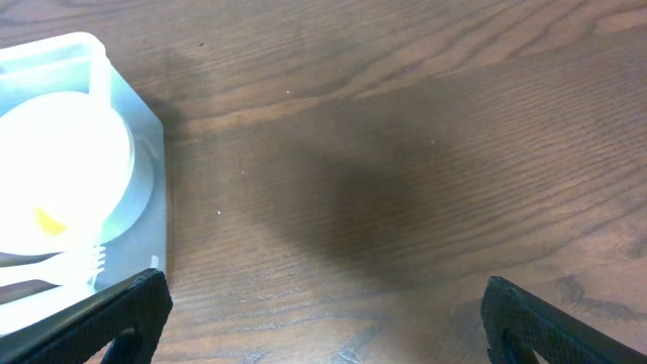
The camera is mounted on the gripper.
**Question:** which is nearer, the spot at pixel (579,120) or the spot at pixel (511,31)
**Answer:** spot at pixel (579,120)

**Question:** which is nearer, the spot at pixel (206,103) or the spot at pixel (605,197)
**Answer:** spot at pixel (605,197)

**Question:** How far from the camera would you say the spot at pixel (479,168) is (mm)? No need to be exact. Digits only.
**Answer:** 254

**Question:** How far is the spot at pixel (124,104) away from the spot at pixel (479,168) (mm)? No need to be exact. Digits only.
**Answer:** 278

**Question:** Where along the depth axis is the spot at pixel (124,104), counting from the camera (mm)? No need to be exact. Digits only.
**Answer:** 250

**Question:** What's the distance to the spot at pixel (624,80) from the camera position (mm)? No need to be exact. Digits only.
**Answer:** 267

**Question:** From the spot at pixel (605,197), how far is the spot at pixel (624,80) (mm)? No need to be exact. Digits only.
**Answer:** 109

